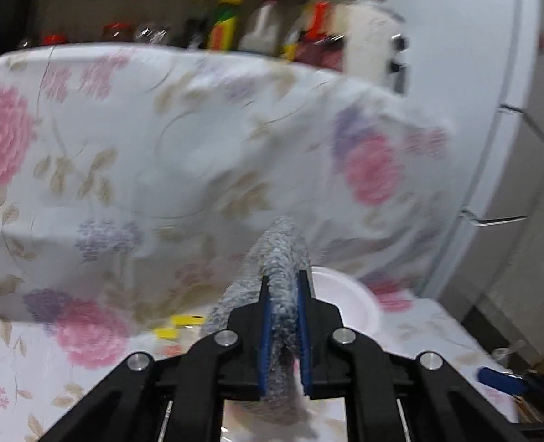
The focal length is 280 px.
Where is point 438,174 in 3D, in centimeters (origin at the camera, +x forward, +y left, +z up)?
(42.7, -29.2, 8.1)

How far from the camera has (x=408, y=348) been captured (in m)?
0.374

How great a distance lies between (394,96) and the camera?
39.0 cm

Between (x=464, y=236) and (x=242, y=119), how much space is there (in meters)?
0.552

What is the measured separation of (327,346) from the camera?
0.071 m

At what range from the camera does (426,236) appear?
464 mm

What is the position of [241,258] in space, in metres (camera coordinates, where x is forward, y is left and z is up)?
(0.348, 0.038, -0.047)

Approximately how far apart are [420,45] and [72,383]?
0.989m

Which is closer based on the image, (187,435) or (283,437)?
(187,435)

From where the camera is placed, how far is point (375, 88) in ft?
1.227

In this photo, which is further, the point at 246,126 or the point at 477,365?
the point at 477,365

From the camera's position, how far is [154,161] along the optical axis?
254 millimetres

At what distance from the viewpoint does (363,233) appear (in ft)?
1.345

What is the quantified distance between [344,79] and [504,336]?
1.201 meters

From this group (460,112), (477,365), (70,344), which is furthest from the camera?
(460,112)

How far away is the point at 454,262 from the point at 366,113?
438mm

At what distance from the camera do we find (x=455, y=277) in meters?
0.595

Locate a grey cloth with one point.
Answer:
(279,246)
